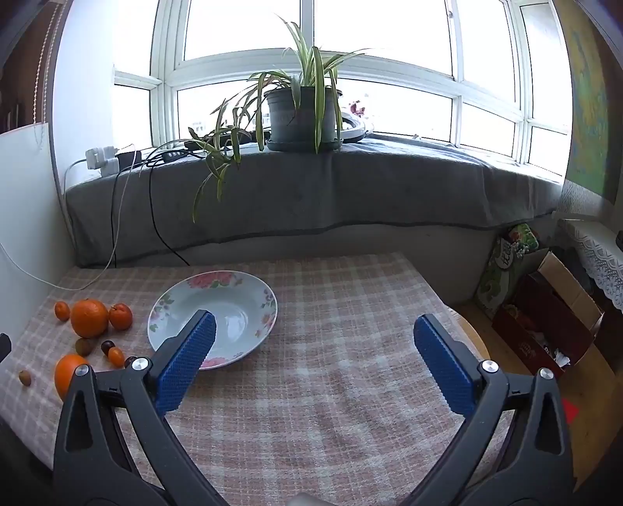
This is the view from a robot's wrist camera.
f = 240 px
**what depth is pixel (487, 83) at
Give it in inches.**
38.3 in

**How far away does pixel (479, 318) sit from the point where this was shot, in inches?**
23.1 in

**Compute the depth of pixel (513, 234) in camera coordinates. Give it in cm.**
49.7 cm

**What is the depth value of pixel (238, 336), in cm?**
27.7 cm

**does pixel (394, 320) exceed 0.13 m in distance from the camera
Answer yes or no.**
yes

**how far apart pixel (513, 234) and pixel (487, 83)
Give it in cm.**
127.3 cm

